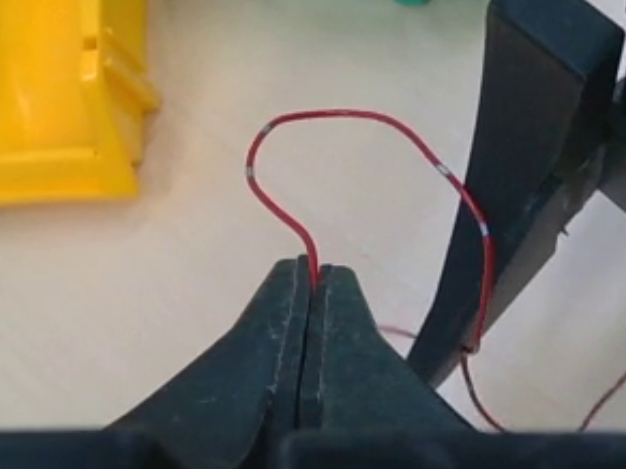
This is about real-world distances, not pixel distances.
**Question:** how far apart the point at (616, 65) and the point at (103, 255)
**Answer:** Approximately 33.3 centimeters

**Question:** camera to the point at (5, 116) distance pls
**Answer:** Approximately 45.0 centimeters

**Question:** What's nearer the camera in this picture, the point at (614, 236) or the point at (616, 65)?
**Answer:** The point at (616, 65)

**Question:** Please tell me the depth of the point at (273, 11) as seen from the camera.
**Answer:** Approximately 43.4 centimeters

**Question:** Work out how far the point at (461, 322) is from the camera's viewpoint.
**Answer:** Approximately 18.4 centimeters

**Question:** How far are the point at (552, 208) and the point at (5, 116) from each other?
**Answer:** Approximately 35.7 centimeters

